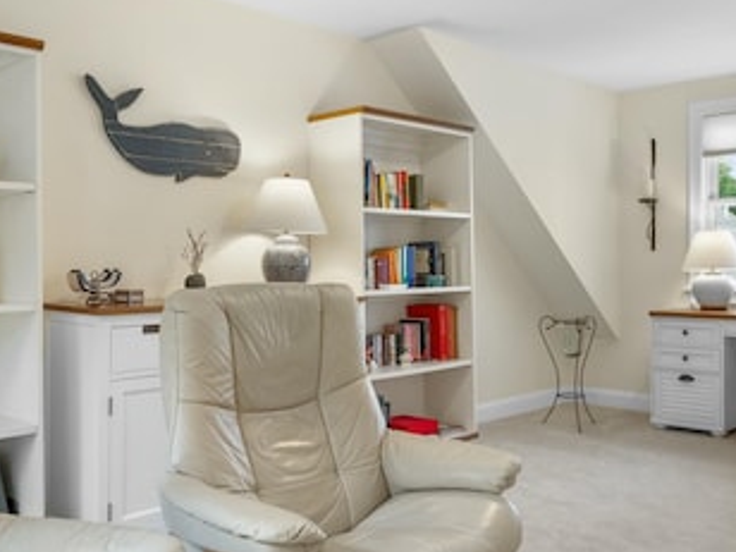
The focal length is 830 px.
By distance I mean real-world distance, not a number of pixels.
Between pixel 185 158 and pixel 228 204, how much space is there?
1.05ft

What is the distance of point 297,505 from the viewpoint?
2.25m

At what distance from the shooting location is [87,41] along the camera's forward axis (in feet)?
11.5

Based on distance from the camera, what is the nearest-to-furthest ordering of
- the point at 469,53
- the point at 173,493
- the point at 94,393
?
1. the point at 173,493
2. the point at 94,393
3. the point at 469,53

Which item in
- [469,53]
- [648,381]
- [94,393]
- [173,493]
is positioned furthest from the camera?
[648,381]

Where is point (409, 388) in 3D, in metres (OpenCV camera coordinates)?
(0.25, 0.66, 4.89)

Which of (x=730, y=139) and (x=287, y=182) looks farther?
(x=730, y=139)

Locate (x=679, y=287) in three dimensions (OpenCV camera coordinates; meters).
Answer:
(2.14, 0.08, 5.66)

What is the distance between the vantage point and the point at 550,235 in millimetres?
5286

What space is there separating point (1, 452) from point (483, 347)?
3060mm

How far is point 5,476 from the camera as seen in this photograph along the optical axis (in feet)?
10.1

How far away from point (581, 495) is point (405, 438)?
160cm

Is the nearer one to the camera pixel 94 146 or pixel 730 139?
pixel 94 146

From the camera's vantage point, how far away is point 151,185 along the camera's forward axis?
3721 millimetres

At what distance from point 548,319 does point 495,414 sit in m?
0.90

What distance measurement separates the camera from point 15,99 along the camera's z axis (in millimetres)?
3100

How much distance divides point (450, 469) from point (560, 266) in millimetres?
3439

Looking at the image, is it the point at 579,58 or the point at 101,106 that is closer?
the point at 101,106

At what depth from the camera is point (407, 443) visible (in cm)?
244

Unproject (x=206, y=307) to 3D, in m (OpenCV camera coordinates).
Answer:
(-0.44, 0.08, 2.28)

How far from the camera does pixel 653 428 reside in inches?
202

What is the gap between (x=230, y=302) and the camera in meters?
2.34

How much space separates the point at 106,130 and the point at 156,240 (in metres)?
0.52
